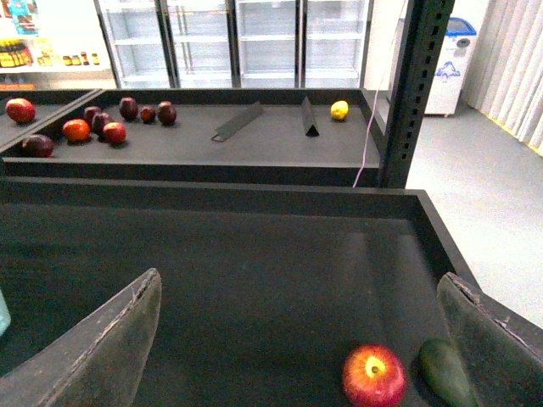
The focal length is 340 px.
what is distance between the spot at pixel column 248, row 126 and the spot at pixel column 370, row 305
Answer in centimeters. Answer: 87.3 centimeters
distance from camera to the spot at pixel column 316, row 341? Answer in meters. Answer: 0.531 meters
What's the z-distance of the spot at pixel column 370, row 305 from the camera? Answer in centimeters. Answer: 59.1 centimeters
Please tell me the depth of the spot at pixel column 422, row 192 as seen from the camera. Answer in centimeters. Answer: 76.4 centimeters
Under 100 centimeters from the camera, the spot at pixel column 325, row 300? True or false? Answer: true
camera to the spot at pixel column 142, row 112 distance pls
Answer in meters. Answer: 1.338 meters
